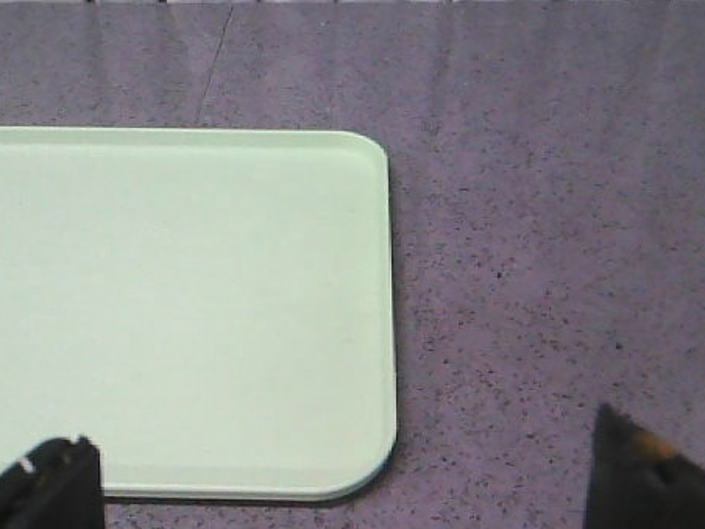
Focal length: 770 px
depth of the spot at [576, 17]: 647 mm
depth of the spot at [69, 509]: 102 mm
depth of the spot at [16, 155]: 477 mm
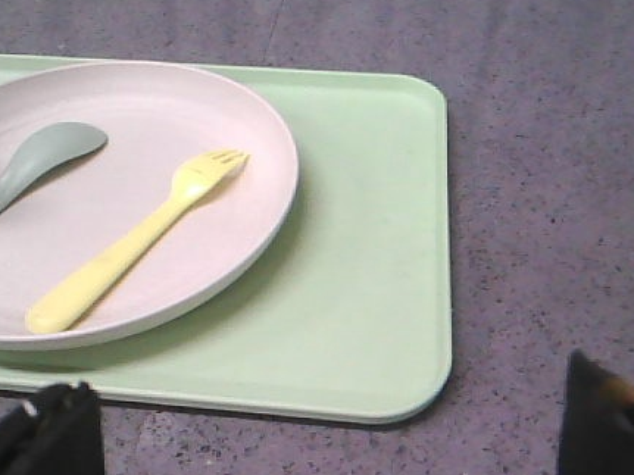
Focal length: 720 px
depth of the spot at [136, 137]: 440 mm
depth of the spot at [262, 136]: 418 mm
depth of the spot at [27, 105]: 442 mm
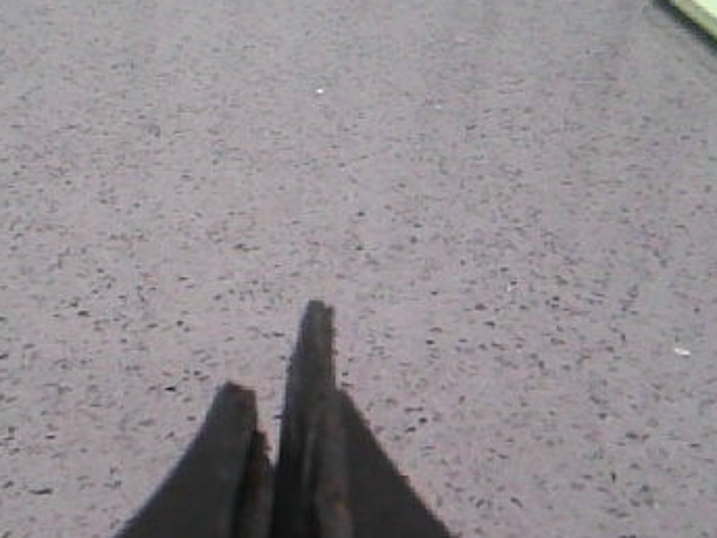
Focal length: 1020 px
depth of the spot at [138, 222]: 286 mm
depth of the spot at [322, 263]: 274 mm
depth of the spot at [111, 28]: 425 mm
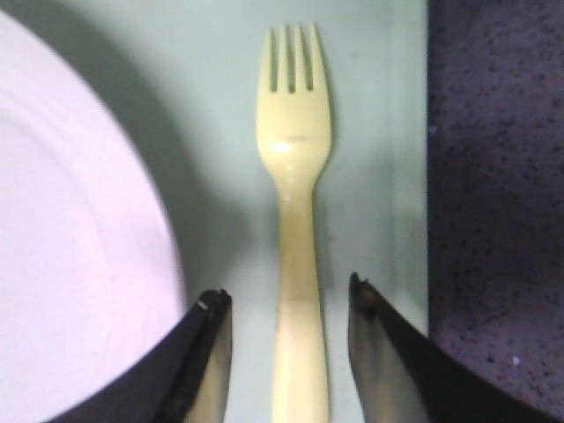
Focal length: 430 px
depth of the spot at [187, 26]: 150 mm
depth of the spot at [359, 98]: 147 mm
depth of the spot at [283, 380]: 158 mm
